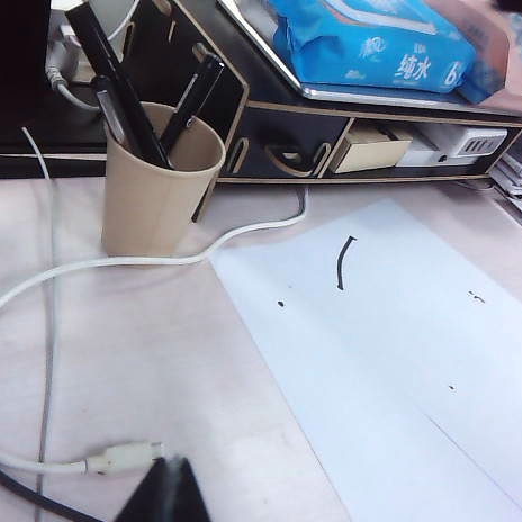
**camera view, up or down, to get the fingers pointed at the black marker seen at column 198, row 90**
Up.

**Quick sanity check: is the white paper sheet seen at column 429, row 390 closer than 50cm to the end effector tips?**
Yes

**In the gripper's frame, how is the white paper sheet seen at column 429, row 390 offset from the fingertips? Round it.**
It's 15cm right, 17cm down and 22cm forward in the gripper's frame.

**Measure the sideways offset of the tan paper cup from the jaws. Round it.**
About 4cm left, I think.

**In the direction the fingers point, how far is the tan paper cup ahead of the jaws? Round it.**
Looks like 23cm.

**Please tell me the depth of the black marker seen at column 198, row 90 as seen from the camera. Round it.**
About 33cm from the camera.

